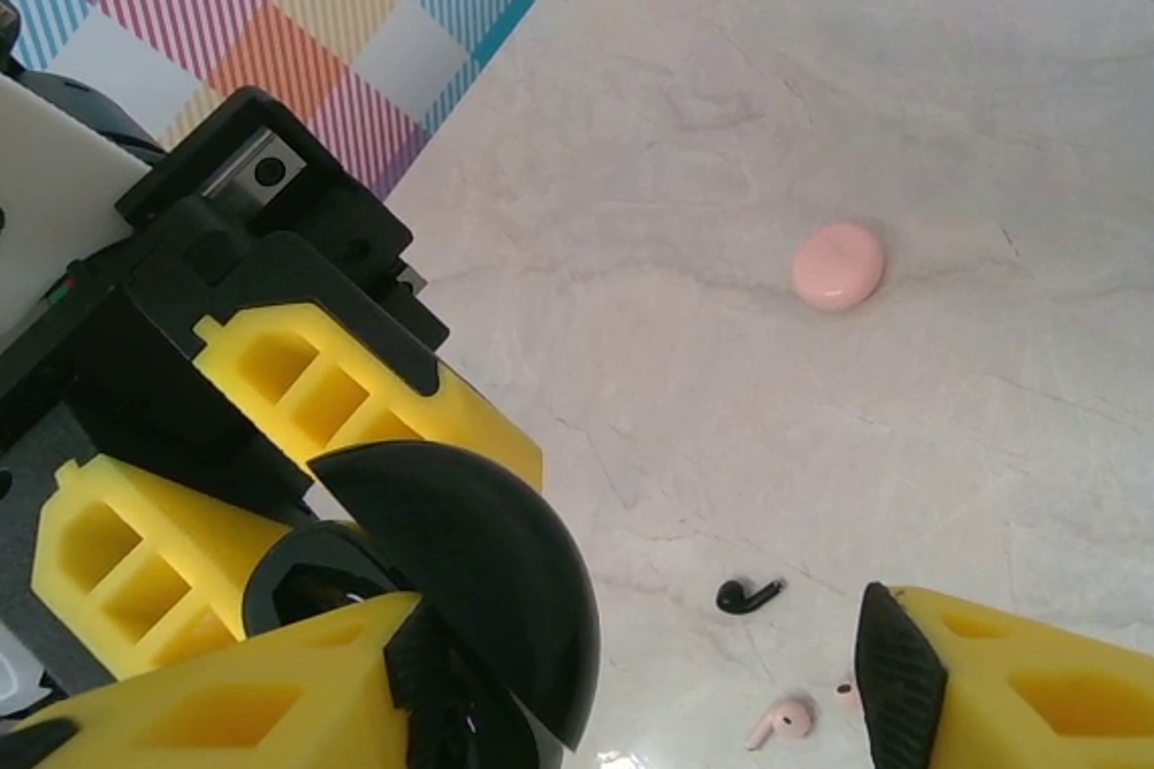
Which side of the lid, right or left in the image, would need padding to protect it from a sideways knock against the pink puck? right
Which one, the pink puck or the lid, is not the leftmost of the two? the pink puck
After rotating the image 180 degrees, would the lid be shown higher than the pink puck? yes
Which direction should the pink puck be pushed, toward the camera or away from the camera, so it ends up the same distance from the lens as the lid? toward the camera
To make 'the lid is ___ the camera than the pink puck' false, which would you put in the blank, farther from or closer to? farther from
